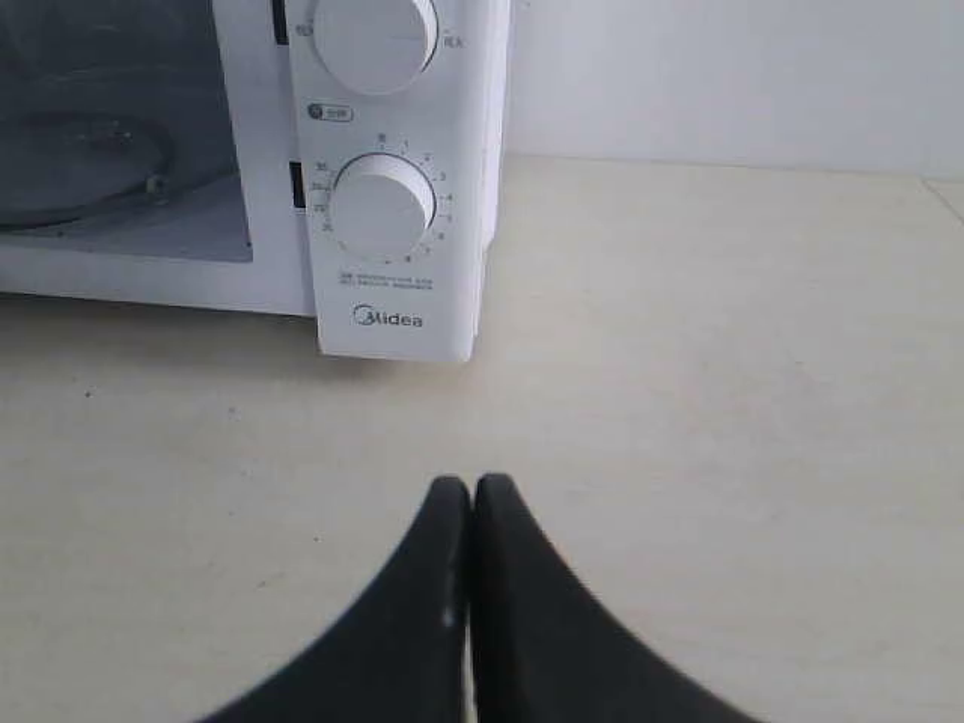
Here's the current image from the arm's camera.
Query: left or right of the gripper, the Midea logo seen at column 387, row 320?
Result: Should be left.
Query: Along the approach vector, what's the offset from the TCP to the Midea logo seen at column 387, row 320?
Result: Still 248 mm.
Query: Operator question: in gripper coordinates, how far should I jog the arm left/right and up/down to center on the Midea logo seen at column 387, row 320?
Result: You'd move 42 mm left and 52 mm down.
